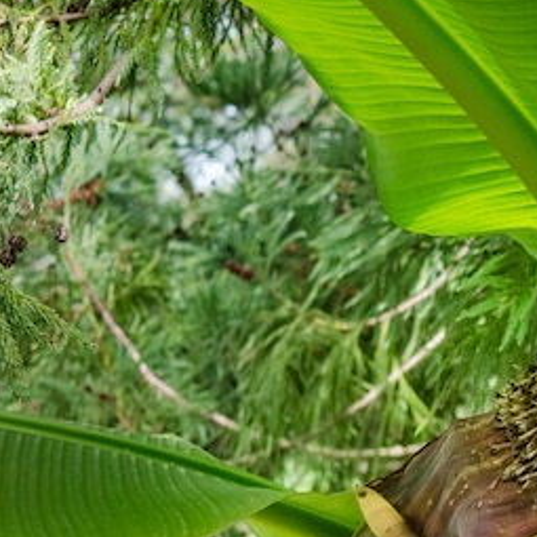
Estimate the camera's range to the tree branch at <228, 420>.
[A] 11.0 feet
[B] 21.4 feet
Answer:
A
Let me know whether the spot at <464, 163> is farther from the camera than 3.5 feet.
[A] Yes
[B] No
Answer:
A
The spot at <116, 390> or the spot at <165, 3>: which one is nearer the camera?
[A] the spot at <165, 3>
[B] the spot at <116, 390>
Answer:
A
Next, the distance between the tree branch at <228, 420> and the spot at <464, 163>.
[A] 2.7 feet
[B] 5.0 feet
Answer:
B
